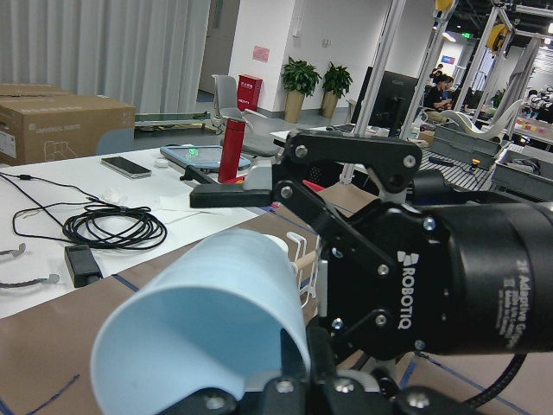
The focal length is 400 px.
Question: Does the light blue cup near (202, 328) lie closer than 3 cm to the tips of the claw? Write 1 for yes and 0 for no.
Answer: 0

